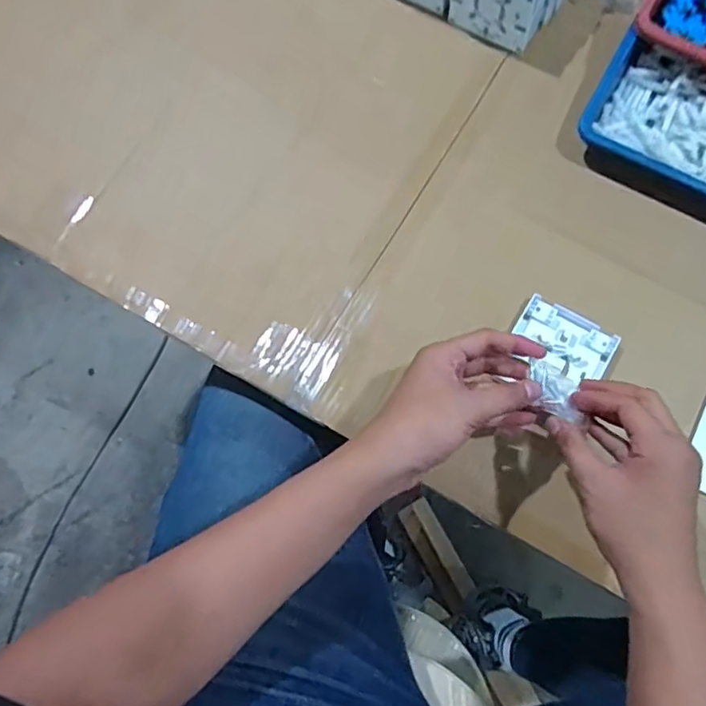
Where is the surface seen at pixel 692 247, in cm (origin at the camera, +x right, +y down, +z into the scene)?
(31.3, -9.7, 54.0)

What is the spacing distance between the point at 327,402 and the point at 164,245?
220mm

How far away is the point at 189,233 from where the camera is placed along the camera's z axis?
60.5 cm

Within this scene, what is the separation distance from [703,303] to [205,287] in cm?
46.1

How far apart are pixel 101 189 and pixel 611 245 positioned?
494mm

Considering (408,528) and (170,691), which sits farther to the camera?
(408,528)

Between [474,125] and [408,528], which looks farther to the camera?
[408,528]

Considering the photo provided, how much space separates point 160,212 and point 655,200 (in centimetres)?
47.2

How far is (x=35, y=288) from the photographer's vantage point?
1390 mm

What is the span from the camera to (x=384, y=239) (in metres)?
0.58

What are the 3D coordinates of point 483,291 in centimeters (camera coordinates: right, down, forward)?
(12.5, -5.8, 57.3)

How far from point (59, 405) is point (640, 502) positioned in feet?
4.04

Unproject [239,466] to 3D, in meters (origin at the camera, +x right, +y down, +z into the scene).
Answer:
(-0.099, 0.101, 0.548)

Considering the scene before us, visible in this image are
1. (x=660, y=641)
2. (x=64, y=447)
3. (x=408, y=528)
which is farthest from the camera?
(x=64, y=447)

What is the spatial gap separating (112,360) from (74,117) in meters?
0.77

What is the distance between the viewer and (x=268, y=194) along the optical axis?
0.61 metres

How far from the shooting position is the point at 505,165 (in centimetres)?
58.9

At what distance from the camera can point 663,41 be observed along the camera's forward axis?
1.813 ft

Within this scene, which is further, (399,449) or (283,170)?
(283,170)

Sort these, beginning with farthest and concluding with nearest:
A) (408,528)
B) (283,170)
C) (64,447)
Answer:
(64,447)
(408,528)
(283,170)

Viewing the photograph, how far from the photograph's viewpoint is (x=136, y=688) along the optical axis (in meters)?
0.35

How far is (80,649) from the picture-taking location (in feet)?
1.15

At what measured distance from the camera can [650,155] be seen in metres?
0.55
